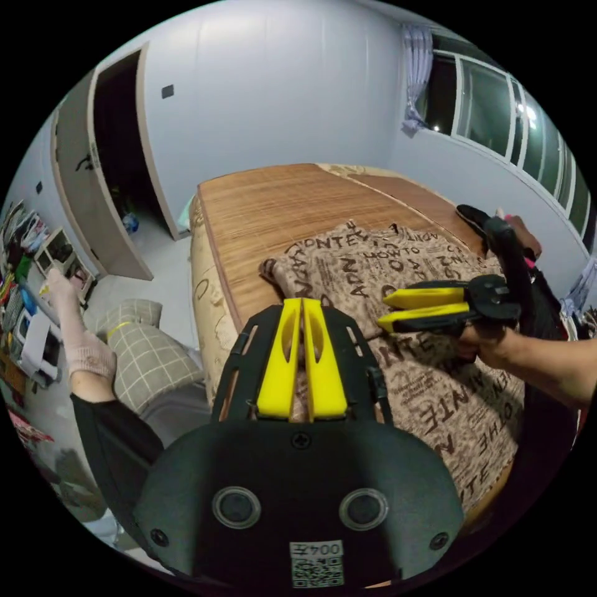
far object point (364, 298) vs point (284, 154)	point (284, 154)
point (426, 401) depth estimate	21.9 cm
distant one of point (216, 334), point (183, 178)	point (183, 178)
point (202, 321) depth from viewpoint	31.4 cm
